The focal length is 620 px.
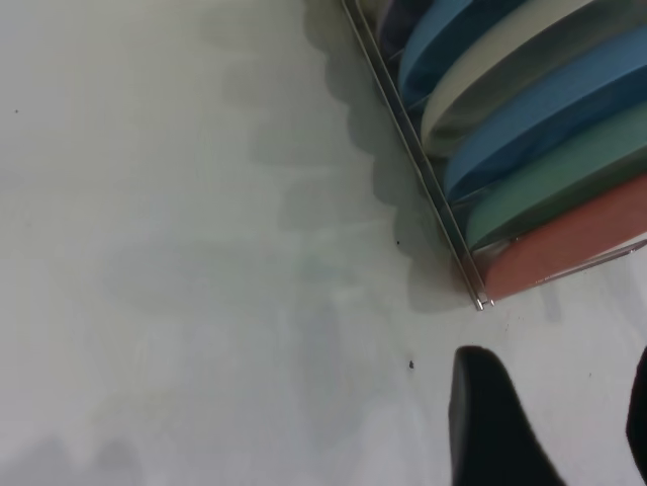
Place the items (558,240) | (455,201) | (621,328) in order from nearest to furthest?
1. (558,240)
2. (455,201)
3. (621,328)

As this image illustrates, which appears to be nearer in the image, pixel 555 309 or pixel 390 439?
pixel 390 439

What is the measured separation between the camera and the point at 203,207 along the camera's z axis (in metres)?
0.31

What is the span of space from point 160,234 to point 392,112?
0.703 feet

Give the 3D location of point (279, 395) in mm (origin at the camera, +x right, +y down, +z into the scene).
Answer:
(-25, 71, 303)

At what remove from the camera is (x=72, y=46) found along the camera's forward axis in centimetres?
29.0

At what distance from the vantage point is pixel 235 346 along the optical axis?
0.29m

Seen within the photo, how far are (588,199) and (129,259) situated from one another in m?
0.21

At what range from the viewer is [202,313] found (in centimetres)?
28.9

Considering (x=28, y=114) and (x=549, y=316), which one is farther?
(x=549, y=316)

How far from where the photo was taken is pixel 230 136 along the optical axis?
1.105ft

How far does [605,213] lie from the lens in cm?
28.6

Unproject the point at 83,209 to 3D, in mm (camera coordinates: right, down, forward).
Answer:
(-106, -18, 267)

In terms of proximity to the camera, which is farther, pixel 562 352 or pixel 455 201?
pixel 562 352

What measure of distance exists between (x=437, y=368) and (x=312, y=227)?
0.12 m

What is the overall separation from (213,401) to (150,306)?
0.168ft

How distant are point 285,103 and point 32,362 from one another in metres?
0.21

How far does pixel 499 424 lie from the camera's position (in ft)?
0.31

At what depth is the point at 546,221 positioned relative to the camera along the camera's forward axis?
322 mm

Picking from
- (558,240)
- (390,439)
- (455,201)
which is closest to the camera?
(558,240)

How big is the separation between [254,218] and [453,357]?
0.541 feet

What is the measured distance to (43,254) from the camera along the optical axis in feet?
0.82

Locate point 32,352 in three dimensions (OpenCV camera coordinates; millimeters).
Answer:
(-112, 38, 235)
